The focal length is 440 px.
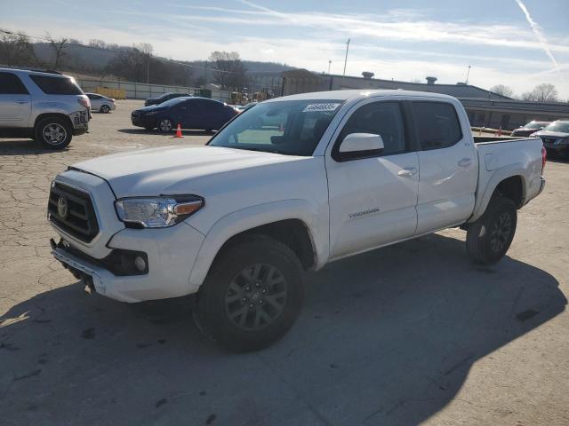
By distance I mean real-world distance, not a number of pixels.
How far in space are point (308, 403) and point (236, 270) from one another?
929 millimetres

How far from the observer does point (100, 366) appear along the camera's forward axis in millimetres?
2895

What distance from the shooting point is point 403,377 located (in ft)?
9.57

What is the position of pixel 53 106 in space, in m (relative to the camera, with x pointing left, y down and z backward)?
(5.63, -2.59, -10.68)

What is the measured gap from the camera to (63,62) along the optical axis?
2894 inches

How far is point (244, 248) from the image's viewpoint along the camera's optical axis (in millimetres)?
2900

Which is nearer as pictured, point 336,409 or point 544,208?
point 336,409

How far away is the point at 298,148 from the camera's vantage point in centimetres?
350

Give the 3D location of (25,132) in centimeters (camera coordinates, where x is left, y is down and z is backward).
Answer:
(634, -197, -1071)

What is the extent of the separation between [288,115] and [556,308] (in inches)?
122

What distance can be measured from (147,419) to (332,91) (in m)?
3.27

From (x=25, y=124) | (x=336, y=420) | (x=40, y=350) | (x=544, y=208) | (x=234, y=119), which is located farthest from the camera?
(x=25, y=124)

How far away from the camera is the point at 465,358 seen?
317cm

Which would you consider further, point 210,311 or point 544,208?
point 544,208

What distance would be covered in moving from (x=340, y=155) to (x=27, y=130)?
10021mm

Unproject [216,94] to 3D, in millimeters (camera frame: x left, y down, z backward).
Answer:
(10032, -17507, -64562)

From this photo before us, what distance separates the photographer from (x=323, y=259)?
3.41m

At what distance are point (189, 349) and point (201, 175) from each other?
4.18 ft

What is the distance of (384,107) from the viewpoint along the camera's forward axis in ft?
13.0

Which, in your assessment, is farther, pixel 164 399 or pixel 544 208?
pixel 544 208

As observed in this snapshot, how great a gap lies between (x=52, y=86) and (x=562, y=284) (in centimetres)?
1134

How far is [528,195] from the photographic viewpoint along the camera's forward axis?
545 cm

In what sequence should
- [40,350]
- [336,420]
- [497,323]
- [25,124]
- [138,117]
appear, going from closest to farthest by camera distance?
[336,420] → [40,350] → [497,323] → [25,124] → [138,117]
